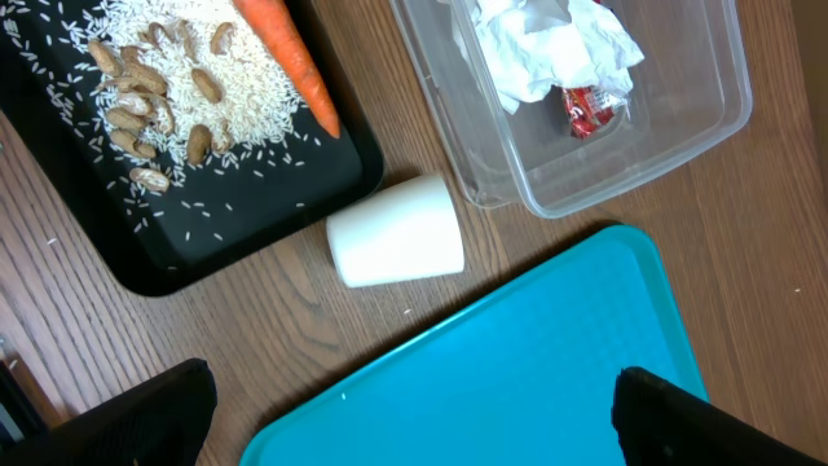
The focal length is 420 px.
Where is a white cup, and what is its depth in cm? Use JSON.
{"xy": [395, 240], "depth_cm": 27.7}
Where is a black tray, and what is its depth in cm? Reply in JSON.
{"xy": [157, 260], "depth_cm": 29.8}
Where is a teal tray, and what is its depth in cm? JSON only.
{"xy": [487, 394], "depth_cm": 38.1}
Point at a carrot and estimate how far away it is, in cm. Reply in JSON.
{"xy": [280, 30], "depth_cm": 27.6}
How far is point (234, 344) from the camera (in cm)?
32.2
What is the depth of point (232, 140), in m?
0.30
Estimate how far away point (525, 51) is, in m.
0.31
